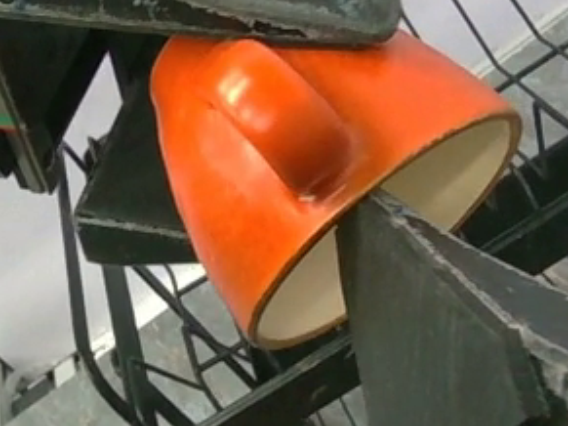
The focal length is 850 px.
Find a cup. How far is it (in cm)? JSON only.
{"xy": [317, 157], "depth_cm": 13.0}
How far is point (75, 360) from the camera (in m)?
0.757
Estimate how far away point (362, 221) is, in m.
0.128
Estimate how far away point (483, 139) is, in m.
0.158
